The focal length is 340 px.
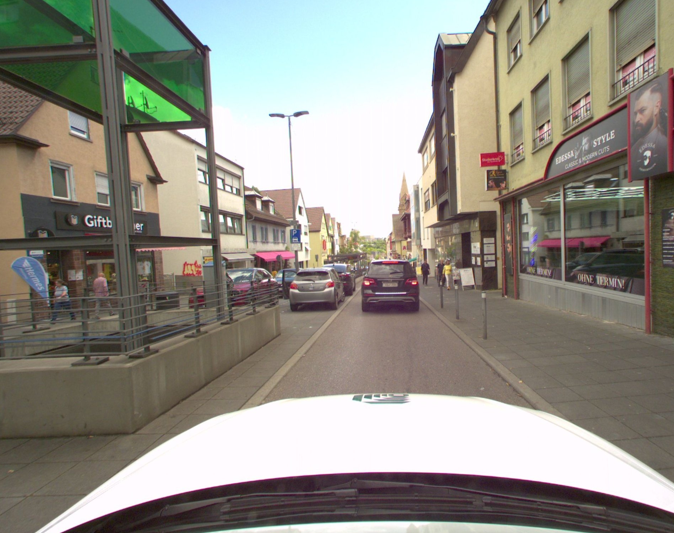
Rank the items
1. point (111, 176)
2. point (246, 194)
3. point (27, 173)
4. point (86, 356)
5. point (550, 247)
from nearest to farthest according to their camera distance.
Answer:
point (86, 356), point (111, 176), point (27, 173), point (246, 194), point (550, 247)

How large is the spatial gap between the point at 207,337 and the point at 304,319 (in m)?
5.39

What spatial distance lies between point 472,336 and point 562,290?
3.53 m

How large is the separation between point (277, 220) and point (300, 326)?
32.1m

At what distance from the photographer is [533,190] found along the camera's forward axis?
9.68 meters

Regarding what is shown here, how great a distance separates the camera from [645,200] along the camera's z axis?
5.27 m

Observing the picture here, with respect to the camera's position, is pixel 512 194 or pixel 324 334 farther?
pixel 512 194

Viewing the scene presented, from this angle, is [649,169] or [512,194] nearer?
[649,169]

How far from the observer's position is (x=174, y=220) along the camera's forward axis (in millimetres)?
25005

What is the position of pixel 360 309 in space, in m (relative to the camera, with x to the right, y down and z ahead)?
(0.85, 1.46, 11.77)

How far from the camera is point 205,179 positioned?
6589 mm

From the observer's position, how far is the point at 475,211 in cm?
1534

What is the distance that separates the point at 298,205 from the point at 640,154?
1866 inches

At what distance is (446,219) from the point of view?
1935 centimetres

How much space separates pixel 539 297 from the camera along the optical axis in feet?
31.9

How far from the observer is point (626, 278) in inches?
237

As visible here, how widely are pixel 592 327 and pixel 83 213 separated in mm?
18432

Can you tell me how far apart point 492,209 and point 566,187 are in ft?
23.9

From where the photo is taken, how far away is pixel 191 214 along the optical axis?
970 inches

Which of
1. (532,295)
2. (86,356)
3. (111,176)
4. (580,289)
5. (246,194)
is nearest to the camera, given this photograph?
(86,356)

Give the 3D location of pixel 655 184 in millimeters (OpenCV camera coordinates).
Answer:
(5335, -1348, 5174)

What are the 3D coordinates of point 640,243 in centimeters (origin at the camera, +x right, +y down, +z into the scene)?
(530, -39, 543)

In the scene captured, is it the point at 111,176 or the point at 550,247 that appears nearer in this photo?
the point at 111,176
